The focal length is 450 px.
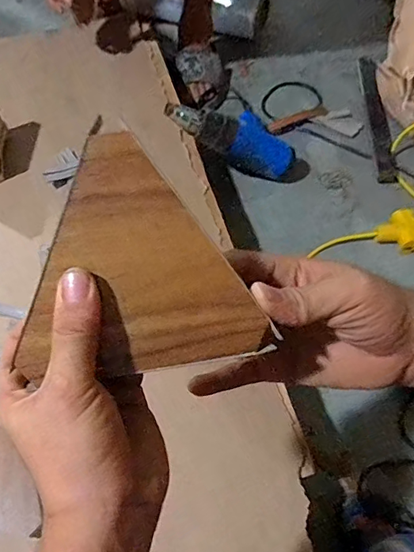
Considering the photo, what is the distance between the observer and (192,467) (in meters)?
0.55

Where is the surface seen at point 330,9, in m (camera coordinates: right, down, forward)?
(0.313, -0.676, 1.367)

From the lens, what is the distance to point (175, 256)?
0.838 feet

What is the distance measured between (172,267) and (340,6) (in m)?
1.36

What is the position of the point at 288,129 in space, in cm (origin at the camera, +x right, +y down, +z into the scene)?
(18.3, -32.7, 115.7)

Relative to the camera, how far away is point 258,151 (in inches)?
38.45

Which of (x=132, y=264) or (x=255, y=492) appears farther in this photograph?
(x=255, y=492)

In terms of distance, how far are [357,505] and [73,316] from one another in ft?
1.93

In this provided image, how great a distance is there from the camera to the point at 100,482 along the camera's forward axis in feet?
0.68

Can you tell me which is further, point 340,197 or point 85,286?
point 340,197

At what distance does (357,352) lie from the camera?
12.28 inches

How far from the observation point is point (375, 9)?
1.41m

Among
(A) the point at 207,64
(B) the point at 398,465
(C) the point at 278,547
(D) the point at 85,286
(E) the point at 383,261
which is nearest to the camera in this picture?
(D) the point at 85,286

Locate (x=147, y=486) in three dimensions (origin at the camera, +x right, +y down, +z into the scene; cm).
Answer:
(-3.3, 11.5, 22.8)

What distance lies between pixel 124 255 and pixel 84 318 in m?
0.04

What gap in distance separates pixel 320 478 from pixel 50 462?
1.810 feet

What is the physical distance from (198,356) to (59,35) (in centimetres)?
111.0

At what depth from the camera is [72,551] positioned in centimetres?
20.2

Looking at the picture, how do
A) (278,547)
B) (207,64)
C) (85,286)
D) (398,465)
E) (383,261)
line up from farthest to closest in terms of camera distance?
(207,64) → (383,261) → (398,465) → (278,547) → (85,286)

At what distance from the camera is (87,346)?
0.745 feet

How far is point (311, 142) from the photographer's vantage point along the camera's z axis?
1.14 meters

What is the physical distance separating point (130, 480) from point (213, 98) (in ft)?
3.59

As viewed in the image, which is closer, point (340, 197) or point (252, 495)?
point (252, 495)
